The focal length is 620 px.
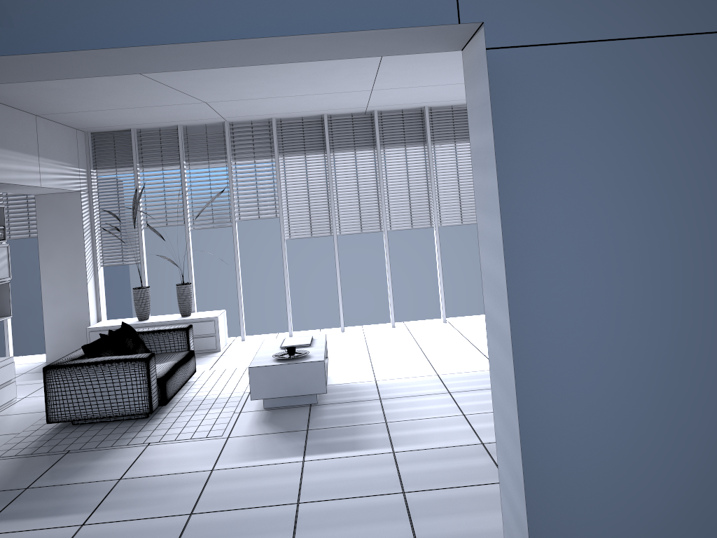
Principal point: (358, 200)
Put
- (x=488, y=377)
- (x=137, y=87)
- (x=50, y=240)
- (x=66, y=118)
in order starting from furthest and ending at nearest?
1. (x=50, y=240)
2. (x=66, y=118)
3. (x=137, y=87)
4. (x=488, y=377)

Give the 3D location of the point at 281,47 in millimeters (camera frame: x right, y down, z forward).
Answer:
(-277, -547, 2205)

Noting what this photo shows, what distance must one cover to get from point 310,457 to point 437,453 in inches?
33.6

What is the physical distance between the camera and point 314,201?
344 inches

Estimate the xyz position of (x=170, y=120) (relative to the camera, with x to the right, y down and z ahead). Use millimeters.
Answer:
(-2501, -1057, 8211)

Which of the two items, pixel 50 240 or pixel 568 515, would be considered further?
pixel 50 240

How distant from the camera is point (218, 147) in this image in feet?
29.2

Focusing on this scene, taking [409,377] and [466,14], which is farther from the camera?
[409,377]

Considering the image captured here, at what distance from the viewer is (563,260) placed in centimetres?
246

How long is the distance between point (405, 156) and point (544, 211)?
6.39 m

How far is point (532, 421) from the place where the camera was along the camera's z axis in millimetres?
2435

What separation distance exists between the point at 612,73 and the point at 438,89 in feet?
16.9

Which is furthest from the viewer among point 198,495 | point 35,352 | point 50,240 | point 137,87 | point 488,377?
point 35,352

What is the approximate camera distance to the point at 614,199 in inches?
97.3

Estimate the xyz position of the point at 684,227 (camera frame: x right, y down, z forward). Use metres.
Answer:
(1.31, 0.11, 2.48)

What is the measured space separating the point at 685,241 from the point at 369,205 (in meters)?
6.38

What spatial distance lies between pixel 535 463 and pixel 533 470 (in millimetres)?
28

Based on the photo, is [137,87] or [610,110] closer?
[610,110]

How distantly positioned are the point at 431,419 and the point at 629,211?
2.81 meters

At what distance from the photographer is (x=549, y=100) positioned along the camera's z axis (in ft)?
8.11

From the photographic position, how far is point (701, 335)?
2.47m

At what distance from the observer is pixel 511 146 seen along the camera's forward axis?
2.46m

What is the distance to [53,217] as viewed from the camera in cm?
820
